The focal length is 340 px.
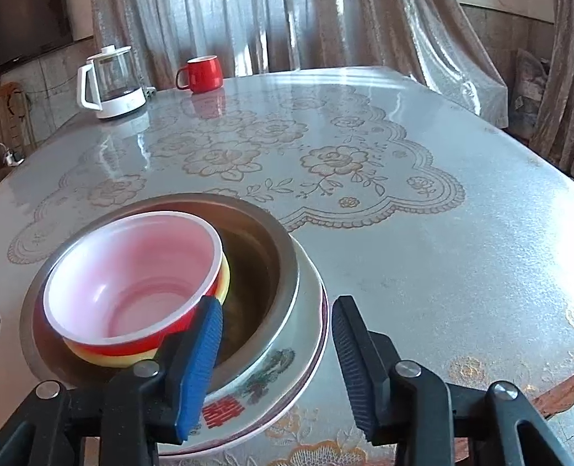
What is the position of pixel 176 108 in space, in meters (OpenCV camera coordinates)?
(-0.251, -0.282, 0.707)

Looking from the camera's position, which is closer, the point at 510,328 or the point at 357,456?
the point at 357,456

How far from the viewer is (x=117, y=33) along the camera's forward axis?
5.178ft

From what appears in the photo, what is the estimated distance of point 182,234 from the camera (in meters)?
0.22

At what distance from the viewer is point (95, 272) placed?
0.21 m

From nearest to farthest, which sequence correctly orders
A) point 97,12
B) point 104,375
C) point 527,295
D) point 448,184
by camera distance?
point 104,375, point 527,295, point 448,184, point 97,12

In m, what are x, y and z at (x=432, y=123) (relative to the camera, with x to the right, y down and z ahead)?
(0.253, -0.185, 0.525)

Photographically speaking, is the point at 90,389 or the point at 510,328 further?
the point at 510,328

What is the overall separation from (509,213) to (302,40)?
181.0 cm

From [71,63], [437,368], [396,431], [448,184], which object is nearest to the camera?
[396,431]

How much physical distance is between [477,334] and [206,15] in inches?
78.80

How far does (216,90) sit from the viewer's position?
801 millimetres

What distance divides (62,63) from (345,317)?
7.938 feet

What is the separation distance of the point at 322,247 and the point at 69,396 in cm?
25.0

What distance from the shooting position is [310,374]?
0.17m

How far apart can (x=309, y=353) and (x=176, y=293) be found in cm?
10.7

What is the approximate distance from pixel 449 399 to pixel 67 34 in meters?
2.40

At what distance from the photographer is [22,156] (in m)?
1.80

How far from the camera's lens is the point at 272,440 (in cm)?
16.9

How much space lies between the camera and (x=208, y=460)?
15.9 centimetres

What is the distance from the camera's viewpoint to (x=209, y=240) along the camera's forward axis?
20.0cm

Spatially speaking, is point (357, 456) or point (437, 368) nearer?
point (357, 456)

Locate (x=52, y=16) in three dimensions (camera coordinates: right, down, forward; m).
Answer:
(-1.482, -1.350, 1.422)
